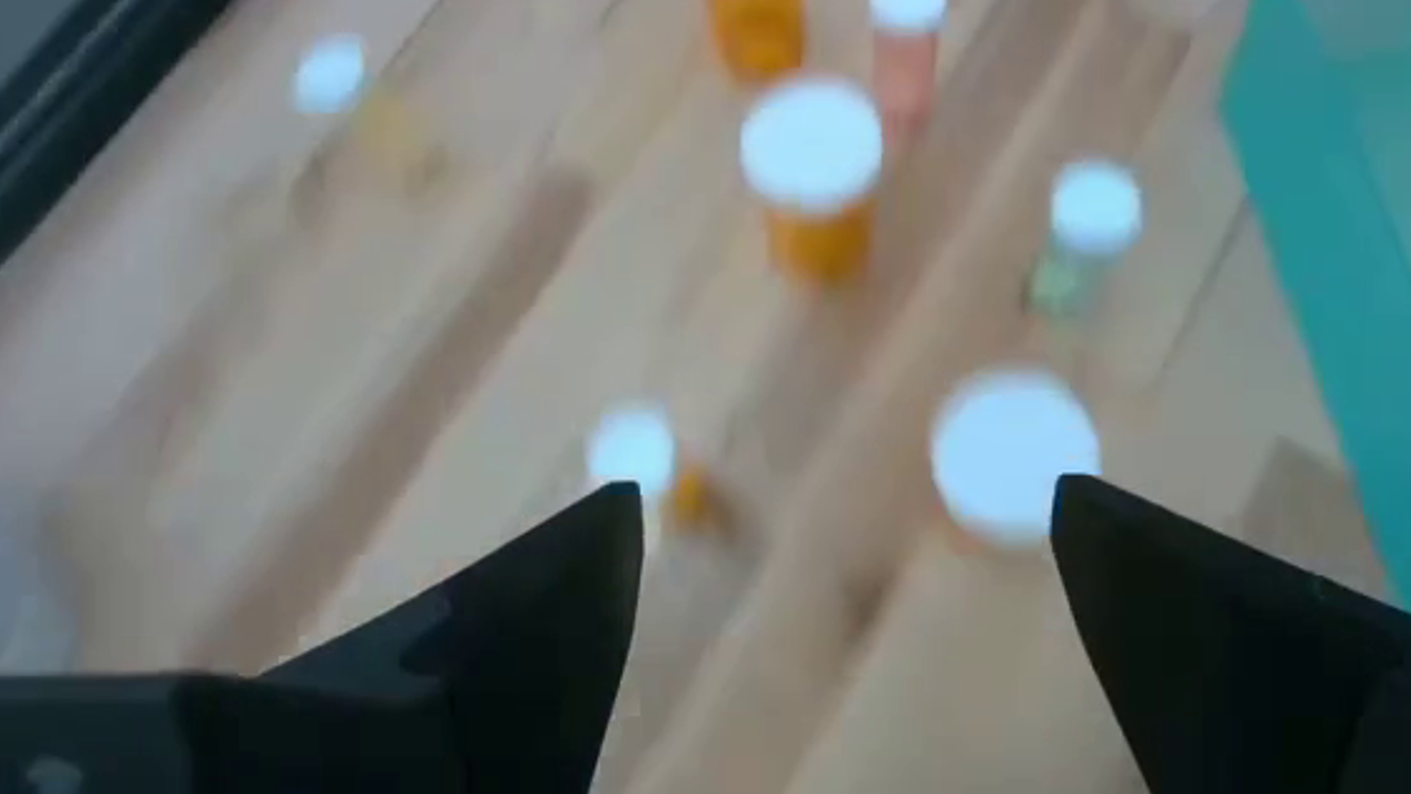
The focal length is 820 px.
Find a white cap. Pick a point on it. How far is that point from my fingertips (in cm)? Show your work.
Where the fingertips would meet: pixel (844, 514), depth: about 11.0 cm
White cap: pixel (1015, 430), depth: about 22.6 cm
Forward = object depth - fingertip depth = 22.6 - 11.0 = 11.6 cm
Right of the fingertips: about 5.9 cm
Down from the fingertips: about -0.3 cm
Total distance = sqrt(forward^2 + right^2 + down^2) = sqrt(11.6^2 + 5.9^2 + (-0.3)^2) = 13.0 cm
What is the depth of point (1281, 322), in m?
0.29
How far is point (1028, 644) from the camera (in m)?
0.27
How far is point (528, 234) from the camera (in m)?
0.34
